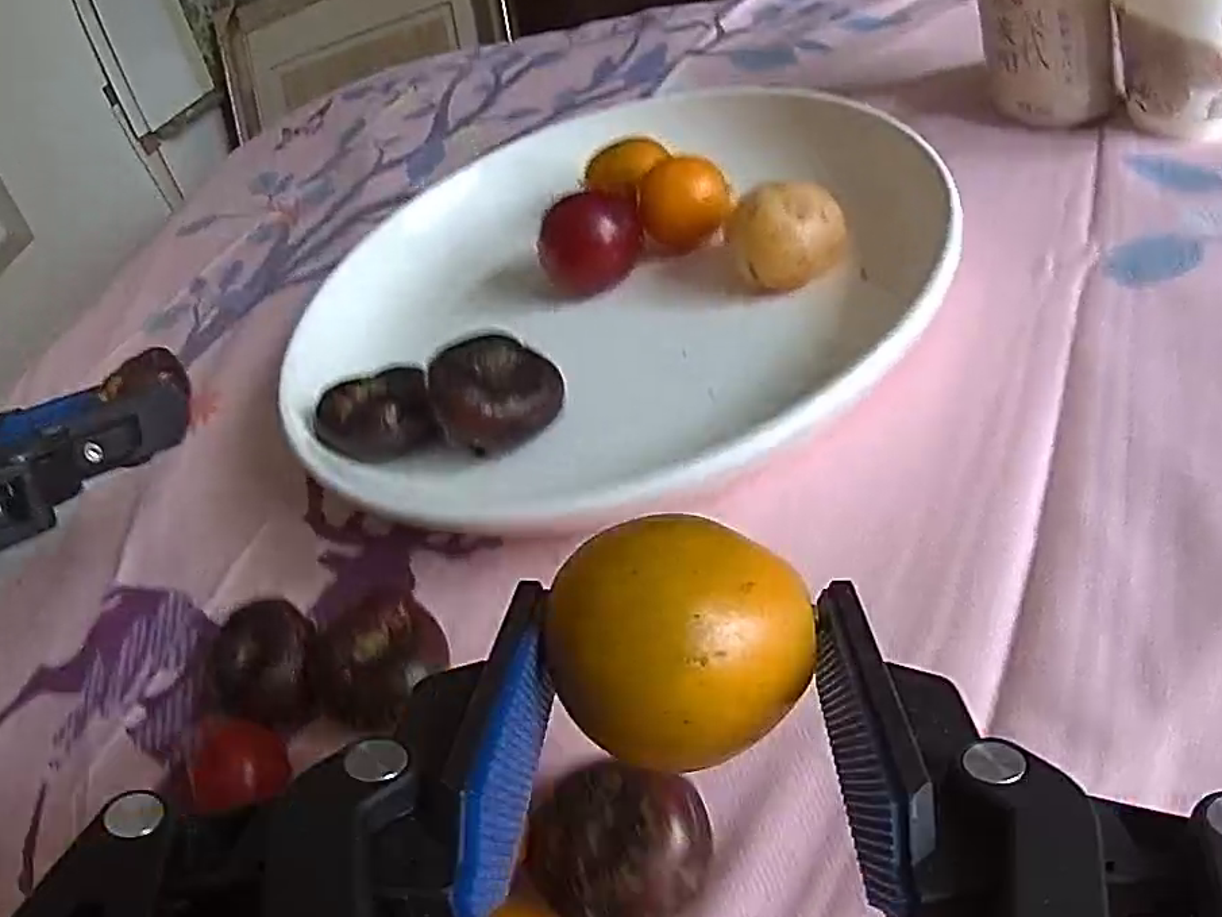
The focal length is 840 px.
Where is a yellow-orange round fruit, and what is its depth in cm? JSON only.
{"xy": [681, 640], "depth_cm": 9.8}
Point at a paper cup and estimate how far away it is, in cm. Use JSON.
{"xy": [1178, 30], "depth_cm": 27.5}
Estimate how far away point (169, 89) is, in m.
1.294
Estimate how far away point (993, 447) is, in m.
0.225
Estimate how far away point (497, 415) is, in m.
0.245
